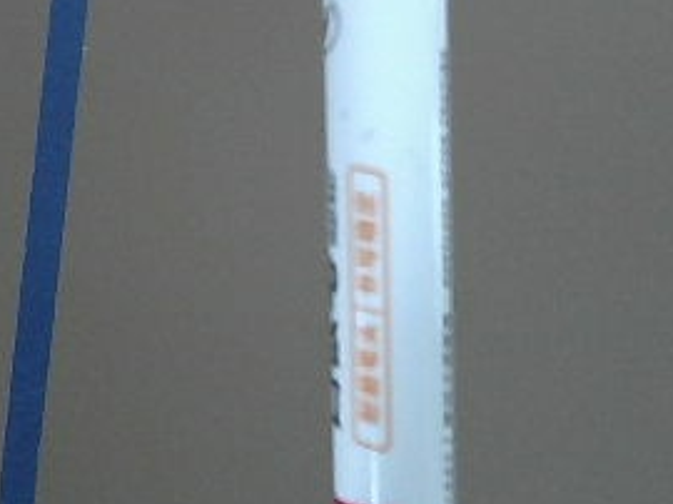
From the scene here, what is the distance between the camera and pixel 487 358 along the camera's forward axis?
0.341 metres

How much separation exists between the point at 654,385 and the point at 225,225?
0.136m

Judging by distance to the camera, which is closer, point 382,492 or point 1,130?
point 382,492

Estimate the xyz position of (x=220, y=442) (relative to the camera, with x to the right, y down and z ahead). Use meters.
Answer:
(-0.033, 0.054, 0.333)

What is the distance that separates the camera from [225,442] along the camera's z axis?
33.3 centimetres

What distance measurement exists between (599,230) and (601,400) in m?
0.050

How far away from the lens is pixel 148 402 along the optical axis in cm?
33.0

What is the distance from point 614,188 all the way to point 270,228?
0.102m

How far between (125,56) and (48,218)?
0.165 feet

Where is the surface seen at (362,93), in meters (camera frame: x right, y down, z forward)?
(0.003, -0.017, 0.126)

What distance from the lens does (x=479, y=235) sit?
33.8 cm

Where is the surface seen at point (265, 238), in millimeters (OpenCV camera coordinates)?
(-20, -4, 331)

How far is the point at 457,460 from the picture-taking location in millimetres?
342

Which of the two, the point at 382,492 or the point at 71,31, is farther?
the point at 71,31

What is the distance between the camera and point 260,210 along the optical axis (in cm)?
33.0

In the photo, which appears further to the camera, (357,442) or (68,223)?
(68,223)

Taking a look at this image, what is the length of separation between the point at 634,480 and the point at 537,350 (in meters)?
0.049

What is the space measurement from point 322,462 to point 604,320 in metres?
0.093

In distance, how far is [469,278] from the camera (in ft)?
1.110

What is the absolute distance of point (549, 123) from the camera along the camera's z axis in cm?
33.8

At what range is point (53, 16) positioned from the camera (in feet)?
1.047
